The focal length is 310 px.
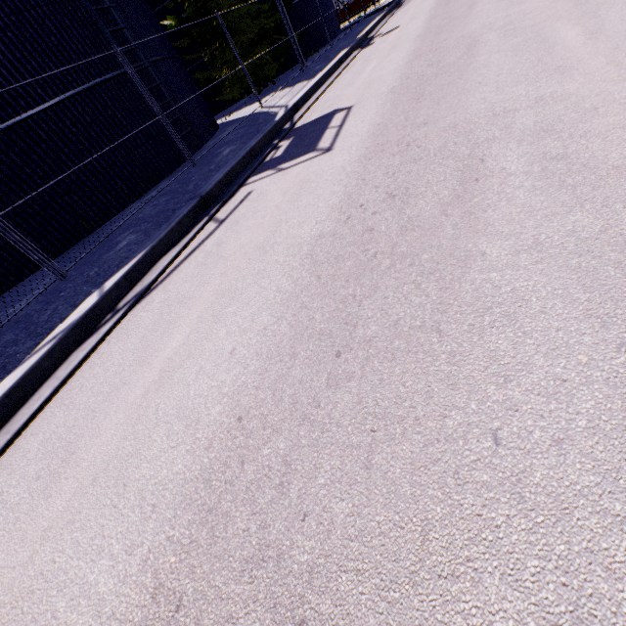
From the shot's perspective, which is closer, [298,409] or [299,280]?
[298,409]

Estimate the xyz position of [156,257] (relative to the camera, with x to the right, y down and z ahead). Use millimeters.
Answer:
(-2457, -870, 4930)

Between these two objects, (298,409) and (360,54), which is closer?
(298,409)

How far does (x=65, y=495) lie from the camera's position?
224cm

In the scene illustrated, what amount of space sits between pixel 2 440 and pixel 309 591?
353cm

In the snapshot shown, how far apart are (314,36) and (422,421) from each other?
29.3m

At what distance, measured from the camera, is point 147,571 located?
1593mm

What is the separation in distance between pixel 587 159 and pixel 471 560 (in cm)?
273

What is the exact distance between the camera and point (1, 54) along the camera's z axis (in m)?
7.61

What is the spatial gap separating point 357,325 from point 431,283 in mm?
574

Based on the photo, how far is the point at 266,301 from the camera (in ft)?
9.35

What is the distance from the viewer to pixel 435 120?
13.4ft

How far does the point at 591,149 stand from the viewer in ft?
7.71

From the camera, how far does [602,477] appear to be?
111 centimetres

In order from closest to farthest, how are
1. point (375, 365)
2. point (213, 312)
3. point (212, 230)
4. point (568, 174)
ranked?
point (375, 365) → point (568, 174) → point (213, 312) → point (212, 230)

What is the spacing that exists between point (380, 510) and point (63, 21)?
526 inches

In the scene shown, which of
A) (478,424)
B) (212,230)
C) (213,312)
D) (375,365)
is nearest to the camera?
(478,424)

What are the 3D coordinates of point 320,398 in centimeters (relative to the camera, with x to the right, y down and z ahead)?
(4, 51, 186)

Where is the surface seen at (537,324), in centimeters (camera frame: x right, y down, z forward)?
(115, 6, 160)

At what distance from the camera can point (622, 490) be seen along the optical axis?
3.49 feet

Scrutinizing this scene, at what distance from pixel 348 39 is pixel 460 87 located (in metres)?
18.7

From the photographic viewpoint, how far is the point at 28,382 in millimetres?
3512

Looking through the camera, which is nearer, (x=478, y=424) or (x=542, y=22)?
(x=478, y=424)
